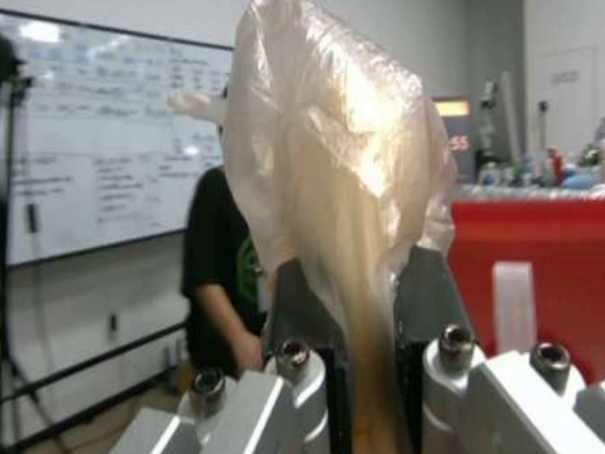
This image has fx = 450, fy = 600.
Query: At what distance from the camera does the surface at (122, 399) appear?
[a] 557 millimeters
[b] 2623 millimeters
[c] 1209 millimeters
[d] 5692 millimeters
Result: b
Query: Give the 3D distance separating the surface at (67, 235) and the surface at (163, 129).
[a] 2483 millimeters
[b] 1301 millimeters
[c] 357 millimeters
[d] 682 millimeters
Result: d
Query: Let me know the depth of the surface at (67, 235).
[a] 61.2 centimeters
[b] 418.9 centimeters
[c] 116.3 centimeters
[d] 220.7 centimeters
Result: d
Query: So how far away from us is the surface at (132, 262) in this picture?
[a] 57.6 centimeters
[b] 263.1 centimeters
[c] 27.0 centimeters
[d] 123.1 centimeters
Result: b
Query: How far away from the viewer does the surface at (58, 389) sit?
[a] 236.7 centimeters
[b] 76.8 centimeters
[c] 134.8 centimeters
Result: a
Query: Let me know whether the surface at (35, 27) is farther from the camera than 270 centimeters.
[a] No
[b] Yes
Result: a
